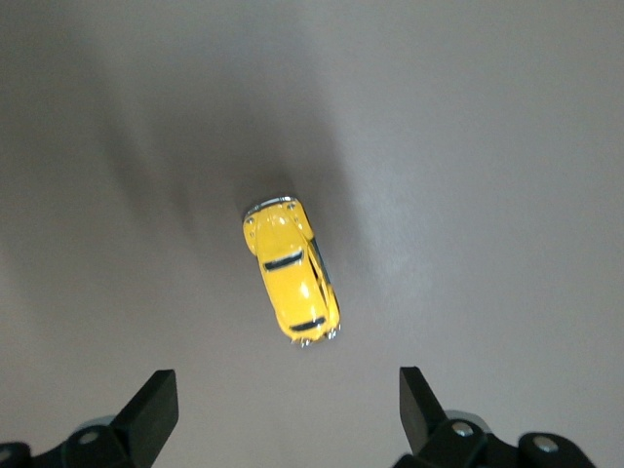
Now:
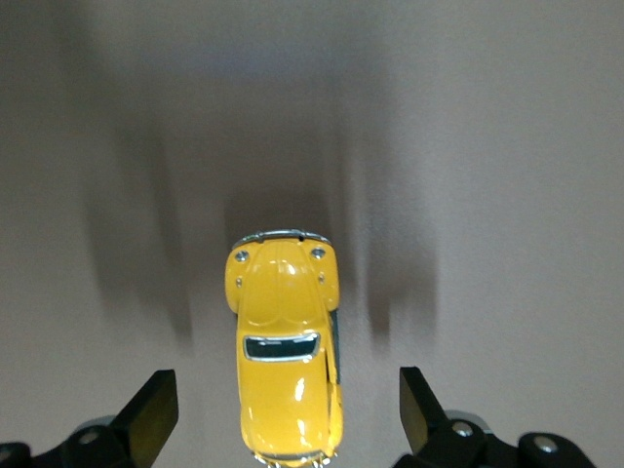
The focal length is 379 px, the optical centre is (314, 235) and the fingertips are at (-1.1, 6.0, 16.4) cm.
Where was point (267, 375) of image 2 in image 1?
[280, 277]
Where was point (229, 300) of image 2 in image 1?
[249, 246]
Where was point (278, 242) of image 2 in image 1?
[268, 208]
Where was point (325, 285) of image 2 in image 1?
[299, 222]
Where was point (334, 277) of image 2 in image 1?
[304, 217]
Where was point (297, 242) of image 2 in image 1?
[279, 205]
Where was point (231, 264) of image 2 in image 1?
[245, 226]
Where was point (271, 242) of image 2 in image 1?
[264, 209]
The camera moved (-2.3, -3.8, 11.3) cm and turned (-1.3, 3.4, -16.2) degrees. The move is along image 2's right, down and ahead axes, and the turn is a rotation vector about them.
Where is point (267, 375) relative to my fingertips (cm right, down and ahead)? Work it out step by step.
Match in image 1: (280, 277)
Lens distortion: small
Without the rotation = (280, 277) rotated by (1.3, -3.4, 16.2) degrees = (248, 254)
Disparity in y = 254 - 375 = -121 px
Pixels from centre = 254 - 235 = 19 px
Depth = (focal length × move down - pixels from centre × move ahead) / disparity = (379 × (-3.8) - 19 × 11.3) / (-121) = (-1440.2 - 214.7) / (-121) = -1654.9 / (-121) = 13.7 cm
Right of the camera = (x - centre x) × depth / focal length = (267 - 314) × 13.7 / 379 = -1.7 cm
Down from the camera = (y - centre y) × depth / focal length = (375 - 235) × 13.7 / 379 = 5.1 cm
Offset = (right, down, depth) - fingertips = (-1.7, 5.1, 13.7) - (-1.1, 6.0, 16.4) = (-0.6, -0.9, -2.7) cm
Between the fingers? maybe
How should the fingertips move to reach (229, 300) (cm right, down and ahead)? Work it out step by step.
Match in image 1: (249, 246)
Lens distortion: small
Without the rotation = (249, 246) rotated by (1.3, -3.4, 16.2) degrees = (227, 216)
Disparity in y = 216 - 300 = -84 px
Pixels from centre = 216 - 235 = -19 px
Depth = (focal length × move down - pixels from centre × move ahead) / disparity = (379 × (-3.8) - (-19) × 11.3) / (-84) = (-1440.2 - (-214.7)) / (-84) = -1225.5 / (-84) = 14.6 cm
Right of the camera = (x - centre x) × depth / focal length = (229 - 314) × 14.6 / 379 = -3.3 cm
Down from the camera = (y - centre y) × depth / focal length = (300 - 235) × 14.6 / 379 = 2.5 cm
Offset = (right, down, depth) - fingertips = (-3.3, 2.5, 14.6) - (-1.1, 6.0, 16.4) = (-2.2, -3.5, -1.8) cm
Between the fingers? no
